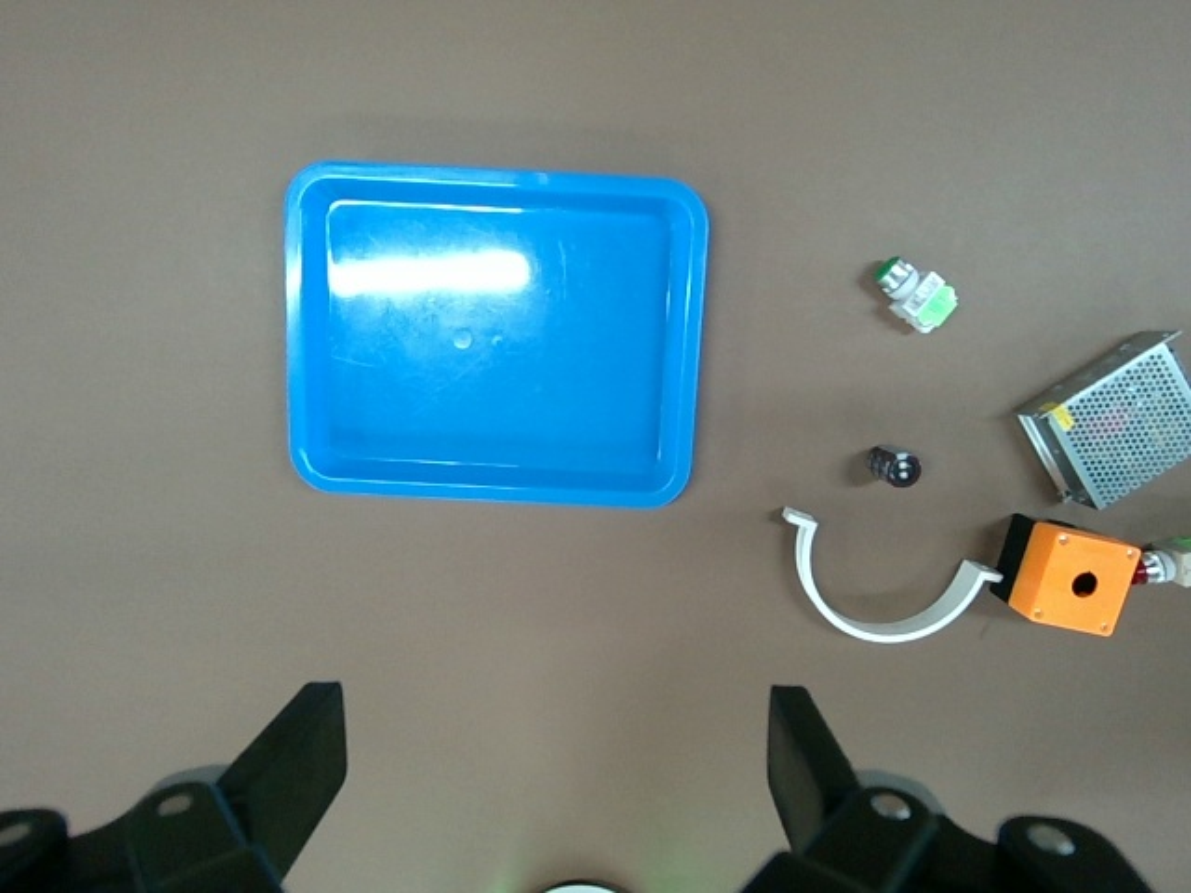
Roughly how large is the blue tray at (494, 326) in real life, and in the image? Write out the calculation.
True size ≈ 33.1 cm
Edges: (288, 325), (698, 345)
Apparent size = √((698 − 288)² + (345 − 325)²) = 410 px
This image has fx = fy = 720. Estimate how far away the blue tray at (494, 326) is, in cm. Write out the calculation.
Depth = focal length × true size ÷ apparent size = 720 × 33.1 ÷ 410 = 58.1 cm
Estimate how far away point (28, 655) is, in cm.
65.2
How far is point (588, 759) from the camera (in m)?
0.674
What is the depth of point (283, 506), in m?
0.630
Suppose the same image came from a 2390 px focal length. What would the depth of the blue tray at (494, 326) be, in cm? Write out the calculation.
Depth = focal length × true size ÷ apparent size = 2390 × 33.1 ÷ 410 = 192.9 cm
